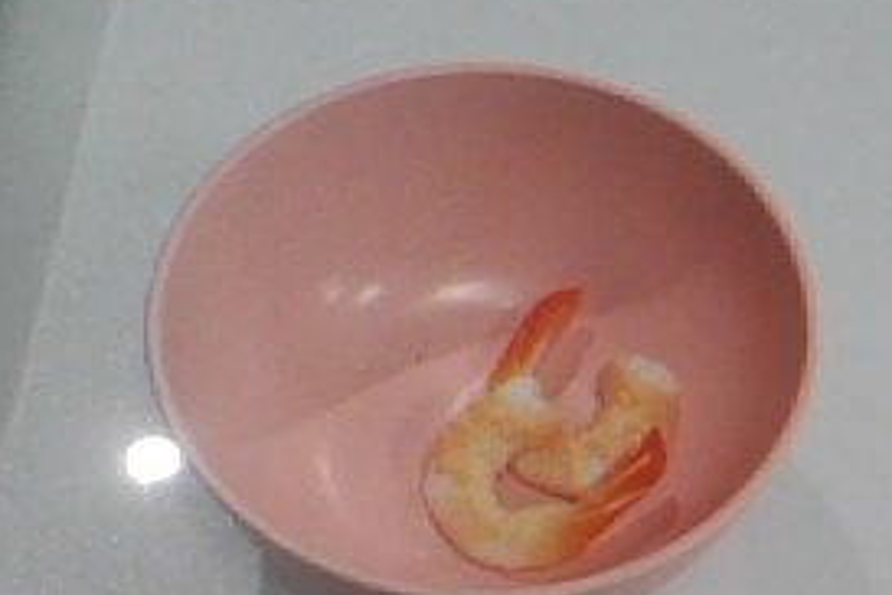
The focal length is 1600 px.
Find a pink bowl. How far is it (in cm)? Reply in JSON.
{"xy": [347, 272], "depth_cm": 36.6}
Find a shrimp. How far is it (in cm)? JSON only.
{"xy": [517, 537], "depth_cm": 34.9}
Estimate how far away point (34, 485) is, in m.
0.364
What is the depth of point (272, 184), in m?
0.345
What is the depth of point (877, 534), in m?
0.370
